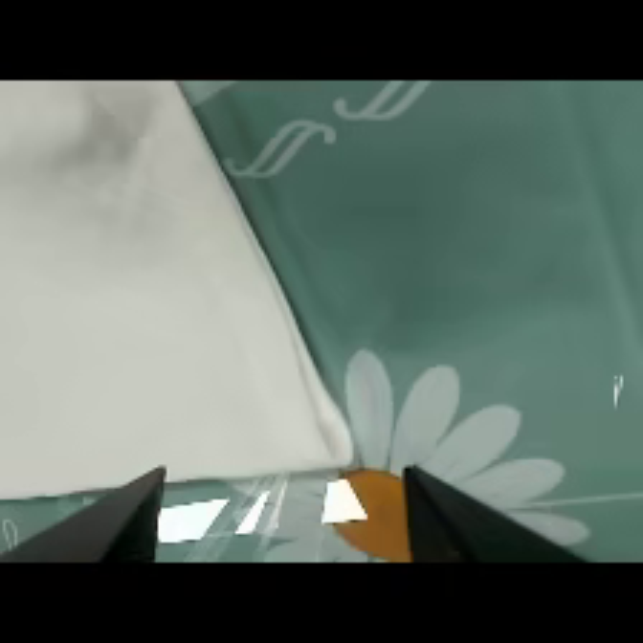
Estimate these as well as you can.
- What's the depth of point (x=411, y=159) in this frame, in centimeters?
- 16 centimeters
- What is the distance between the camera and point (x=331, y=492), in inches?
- 9 inches
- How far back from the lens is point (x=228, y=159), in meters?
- 0.18 meters
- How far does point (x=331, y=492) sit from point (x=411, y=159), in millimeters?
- 115 millimeters
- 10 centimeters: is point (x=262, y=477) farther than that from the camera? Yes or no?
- yes
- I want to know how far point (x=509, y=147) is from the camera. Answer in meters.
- 0.15 meters
